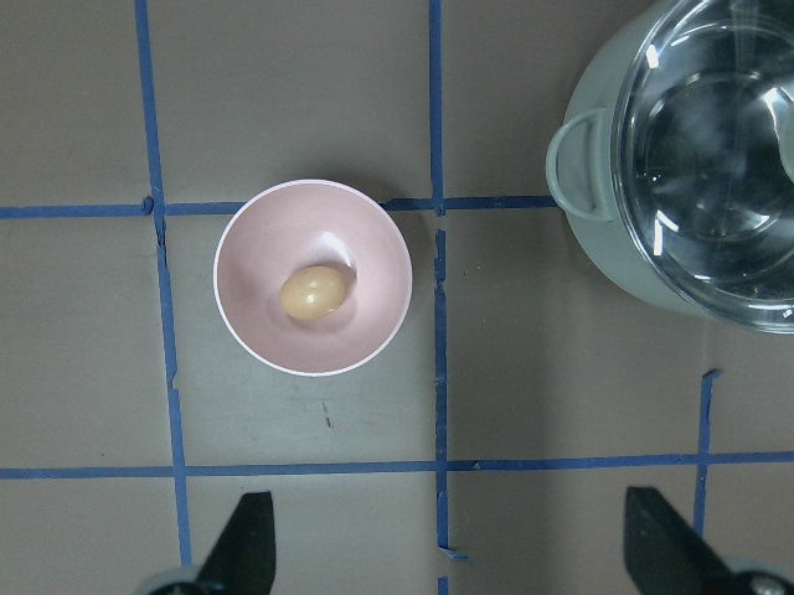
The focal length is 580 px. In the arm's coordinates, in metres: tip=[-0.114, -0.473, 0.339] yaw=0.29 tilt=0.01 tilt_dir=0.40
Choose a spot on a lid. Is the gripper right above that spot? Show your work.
Lid: at (704, 120)
Where the gripper would land: (414, 320)
Error right in the image ~ 0.222 m
Error up in the image ~ 0.157 m
Image right, in the arm's axes = (cos(yaw), sin(yaw)) = (cos(0.29), sin(0.29)) = (0.958, 0.286)
Image up, in the arm's axes = (-sin(yaw), cos(yaw)) = (-0.286, 0.958)
Move = error right * image right + error up * image up = 0.222 * (0.958, 0.286) + 0.157 * (-0.286, 0.958) = (0.168, 0.214) m
Goal = tip + move = (-0.114, -0.473) + (0.168, 0.214) = (0.054, -0.259) m
Length of the move = sqrt(0.168**2 + 0.214**2) = 0.272 m
Lined up (within 0.02 m)? 0.272 >= 0.02, so no
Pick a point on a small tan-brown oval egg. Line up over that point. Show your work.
Small tan-brown oval egg: at (315, 290)
Where the gripper would land: (414, 320)
Error right in the image ~ -0.080 m
Error up in the image ~ 0.033 m
Image right, in the arm's axes = (cos(yaw), sin(yaw)) = (cos(0.29), sin(0.29)) = (0.958, 0.286)
Image up, in the arm's axes = (-sin(yaw), cos(yaw)) = (-0.286, 0.958)
Move = error right * image right + error up * image up = -0.080 * (0.958, 0.286) + 0.033 * (-0.286, 0.958) = (-0.086, 0.009) m
Goal = tip + move = (-0.114, -0.473) + (-0.086, 0.009) = (-0.200, -0.464) m
Length of the move = sqrt((-0.086)**2 + 0.009**2) = 0.086 m
Lined up before the move (within 0.02 m)? 0.086 >= 0.02, so no
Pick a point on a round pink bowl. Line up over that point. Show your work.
Round pink bowl: at (302, 223)
Where the gripper would land: (414, 320)
Error right in the image ~ -0.093 m
Error up in the image ~ 0.087 m
Image right, in the arm's axes = (cos(yaw), sin(yaw)) = (cos(0.29), sin(0.29)) = (0.958, 0.286)
Image up, in the arm's axes = (-sin(yaw), cos(yaw)) = (-0.286, 0.958)
Move = error right * image right + error up * image up = -0.093 * (0.958, 0.286) + 0.087 * (-0.286, 0.958) = (-0.114, 0.057) m
Goal = tip + move = (-0.114, -0.473) + (-0.114, 0.057) = (-0.228, -0.416) m
Length of the move = sqrt((-0.114)**2 + 0.057**2) = 0.127 m
Lined up before the move (within 0.02 m)? 0.127 >= 0.02, so no
